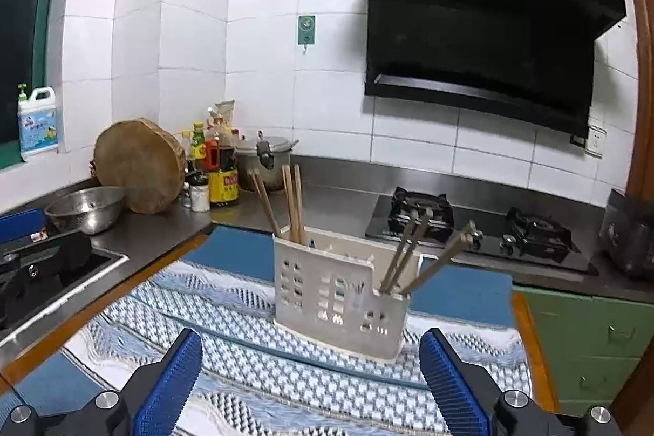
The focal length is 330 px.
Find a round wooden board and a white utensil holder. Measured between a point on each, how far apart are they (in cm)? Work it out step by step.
Round wooden board: pixel (136, 157), depth ≈ 91.0 cm
White utensil holder: pixel (328, 298), depth ≈ 42.6 cm
Difference across the image ≈ 65.6 cm
Depth difference = 91.0 - 42.6 = 48.4 cm
Straight-line distance = sqrt(difference across the image^2 + depth difference^2) = sqrt(65.6^2 + 48.4^2) = 81.5 cm
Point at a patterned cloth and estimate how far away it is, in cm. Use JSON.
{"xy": [301, 413], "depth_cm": 35.2}
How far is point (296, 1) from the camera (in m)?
1.085
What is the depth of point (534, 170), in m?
1.066
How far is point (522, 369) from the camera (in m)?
0.377
